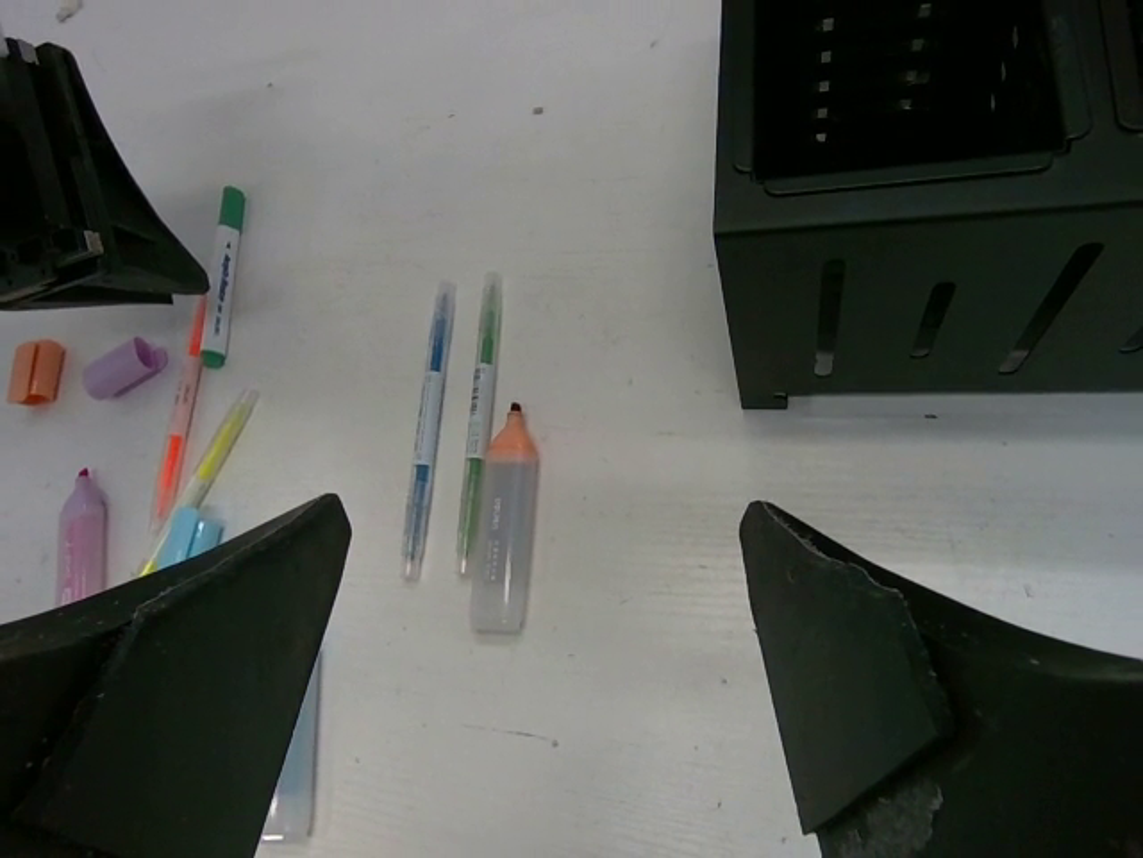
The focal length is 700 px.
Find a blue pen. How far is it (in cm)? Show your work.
Pixel: (418, 504)
Edge pixels: (409, 580), (447, 284)
Size in the image = √((447 − 409)² + (580 − 284)²) = 298 px
Real size ≈ 15.5 cm
Depth = focal length × real size ÷ size in the image = 700 × 15.5 ÷ 298 = 36.4 cm
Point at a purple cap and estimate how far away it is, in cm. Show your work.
Pixel: (129, 365)
Edge pixels: (113, 349), (135, 386)
Size in the image = √((135 − 113)² + (386 − 349)²) = 43 px
Real size ≈ 2.5 cm
Depth = focal length × real size ÷ size in the image = 700 × 2.5 ÷ 43 = 40.7 cm
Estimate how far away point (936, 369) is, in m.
0.249
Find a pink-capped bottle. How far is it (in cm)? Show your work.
Pixel: (84, 510)
Edge pixels: (60, 536), (106, 538)
Size in the image = √((106 − 60)² + (538 − 536)²) = 46 px
Real size ≈ 2.4 cm
Depth = focal length × real size ÷ size in the image = 700 × 2.4 ÷ 46 = 36.5 cm
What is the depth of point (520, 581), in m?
0.301
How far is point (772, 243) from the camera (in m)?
0.191
